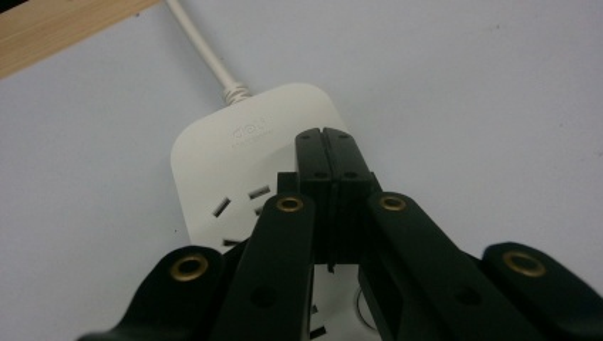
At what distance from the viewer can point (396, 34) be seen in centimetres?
17.0

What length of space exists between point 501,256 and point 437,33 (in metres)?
0.144

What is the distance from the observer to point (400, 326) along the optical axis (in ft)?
0.203

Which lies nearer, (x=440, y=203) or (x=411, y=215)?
(x=411, y=215)

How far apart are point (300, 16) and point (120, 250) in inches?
6.24

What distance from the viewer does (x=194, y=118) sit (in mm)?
161

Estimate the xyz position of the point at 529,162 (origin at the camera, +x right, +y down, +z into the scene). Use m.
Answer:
(0.101, -0.004, 0.135)

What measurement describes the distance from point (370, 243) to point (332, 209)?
1.3 cm

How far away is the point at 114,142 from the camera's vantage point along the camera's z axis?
6.36 inches

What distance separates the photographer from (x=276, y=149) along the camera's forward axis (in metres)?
0.115

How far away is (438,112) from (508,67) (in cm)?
4.5

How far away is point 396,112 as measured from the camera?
0.152m

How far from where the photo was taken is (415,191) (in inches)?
5.39

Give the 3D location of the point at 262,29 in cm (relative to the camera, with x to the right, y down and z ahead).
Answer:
(-2.3, -8.4, 18.3)

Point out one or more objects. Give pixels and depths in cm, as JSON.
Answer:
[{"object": "white power strip", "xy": [243, 151], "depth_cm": 11.6}]

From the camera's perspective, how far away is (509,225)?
0.127 m

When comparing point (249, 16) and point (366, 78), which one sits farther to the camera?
point (249, 16)

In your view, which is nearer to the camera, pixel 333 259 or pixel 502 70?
pixel 333 259
